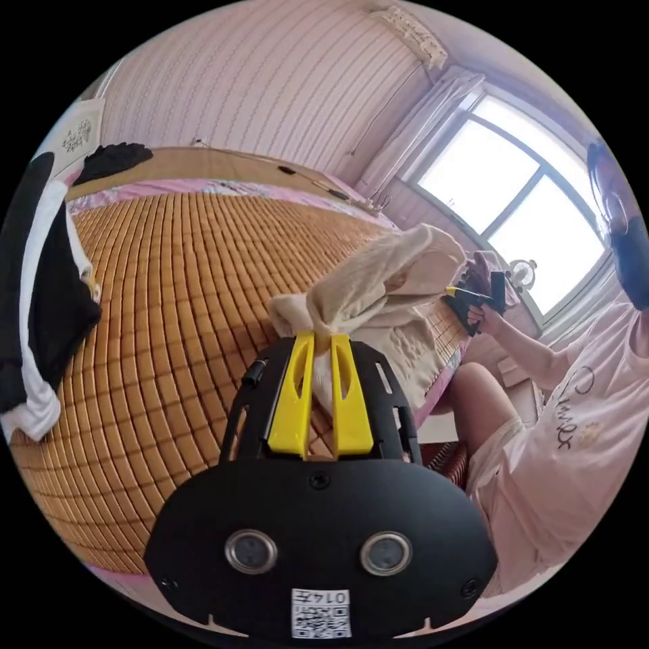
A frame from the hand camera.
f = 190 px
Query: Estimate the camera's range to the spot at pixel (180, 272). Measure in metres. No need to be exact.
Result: approximately 0.30 m
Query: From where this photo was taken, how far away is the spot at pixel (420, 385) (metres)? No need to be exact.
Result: approximately 0.42 m
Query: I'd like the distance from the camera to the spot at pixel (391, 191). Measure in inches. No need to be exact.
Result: approximately 73 in
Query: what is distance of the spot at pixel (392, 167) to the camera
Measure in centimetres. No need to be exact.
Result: approximately 160 cm
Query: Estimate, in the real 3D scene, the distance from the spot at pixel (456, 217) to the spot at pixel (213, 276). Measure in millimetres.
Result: approximately 2304 mm
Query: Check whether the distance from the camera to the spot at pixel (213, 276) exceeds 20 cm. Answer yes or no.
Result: yes
